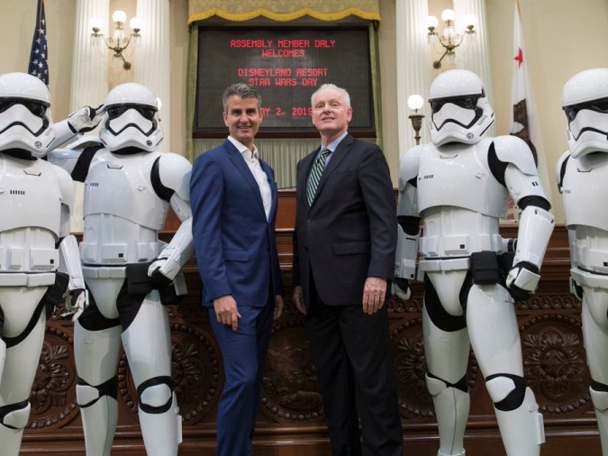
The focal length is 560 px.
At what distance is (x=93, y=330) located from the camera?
2453 mm

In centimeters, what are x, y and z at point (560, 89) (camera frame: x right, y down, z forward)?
(395, -212, 851)

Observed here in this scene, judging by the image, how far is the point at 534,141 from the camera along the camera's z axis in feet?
24.8

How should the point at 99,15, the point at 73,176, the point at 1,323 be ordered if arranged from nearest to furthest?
the point at 1,323, the point at 73,176, the point at 99,15

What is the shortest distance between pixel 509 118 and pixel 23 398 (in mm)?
7897

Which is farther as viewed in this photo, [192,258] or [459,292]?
[192,258]

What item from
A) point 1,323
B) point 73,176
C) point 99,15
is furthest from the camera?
point 99,15

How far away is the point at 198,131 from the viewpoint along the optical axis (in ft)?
27.8

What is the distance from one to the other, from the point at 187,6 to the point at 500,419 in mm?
8346

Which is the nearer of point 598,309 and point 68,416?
point 598,309

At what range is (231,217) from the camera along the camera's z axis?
93.0 inches

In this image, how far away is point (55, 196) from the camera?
7.61ft

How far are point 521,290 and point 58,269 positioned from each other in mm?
1887

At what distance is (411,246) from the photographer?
262 cm

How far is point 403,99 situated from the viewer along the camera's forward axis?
8.24m

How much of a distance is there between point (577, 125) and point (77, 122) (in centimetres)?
222

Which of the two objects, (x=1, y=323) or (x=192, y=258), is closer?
(x=1, y=323)

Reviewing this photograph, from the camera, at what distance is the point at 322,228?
92.3 inches

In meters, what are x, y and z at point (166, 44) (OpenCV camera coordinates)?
(-2.04, -2.72, 8.32)

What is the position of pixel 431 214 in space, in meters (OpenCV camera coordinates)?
(0.57, -0.06, 2.48)

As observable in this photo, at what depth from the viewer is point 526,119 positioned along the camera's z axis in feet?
25.2

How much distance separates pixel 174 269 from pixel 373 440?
1.07m

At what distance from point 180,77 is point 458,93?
7.06 metres
